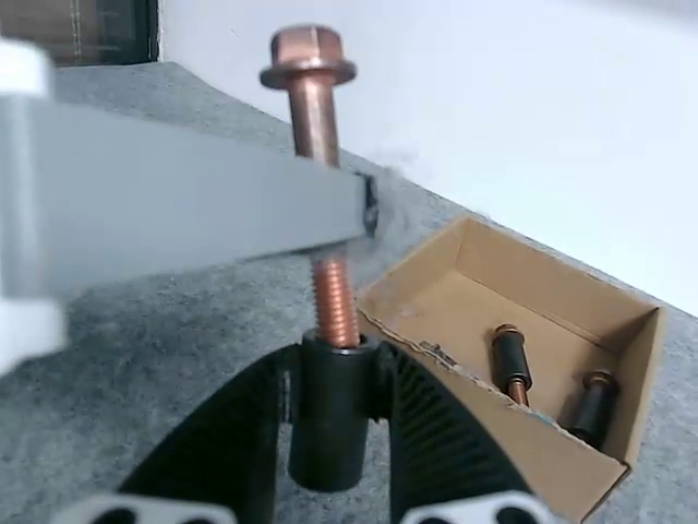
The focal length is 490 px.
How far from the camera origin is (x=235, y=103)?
62.3 cm

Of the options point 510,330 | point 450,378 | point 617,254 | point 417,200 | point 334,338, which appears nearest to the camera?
point 334,338

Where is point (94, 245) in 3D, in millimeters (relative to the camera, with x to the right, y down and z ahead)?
(-32, -2, 59)

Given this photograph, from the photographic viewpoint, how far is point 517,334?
318 mm

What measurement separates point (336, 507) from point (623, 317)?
234mm

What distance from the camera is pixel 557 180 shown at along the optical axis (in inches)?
17.67

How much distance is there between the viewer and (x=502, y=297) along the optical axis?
1.248ft

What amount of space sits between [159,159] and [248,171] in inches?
0.72

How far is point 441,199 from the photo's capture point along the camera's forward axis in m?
0.513

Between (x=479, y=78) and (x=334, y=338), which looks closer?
(x=334, y=338)

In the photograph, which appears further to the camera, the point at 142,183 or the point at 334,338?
the point at 334,338

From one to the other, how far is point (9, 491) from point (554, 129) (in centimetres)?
44.4

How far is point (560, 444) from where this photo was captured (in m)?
0.222

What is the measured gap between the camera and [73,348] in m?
0.262

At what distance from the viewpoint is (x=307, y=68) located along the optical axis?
4.14 inches

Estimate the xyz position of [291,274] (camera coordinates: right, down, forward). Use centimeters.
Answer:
(-5.1, 0.9, 35.3)

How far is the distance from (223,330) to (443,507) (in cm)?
24.1

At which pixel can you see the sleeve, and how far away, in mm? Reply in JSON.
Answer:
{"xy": [327, 415], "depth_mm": 119}
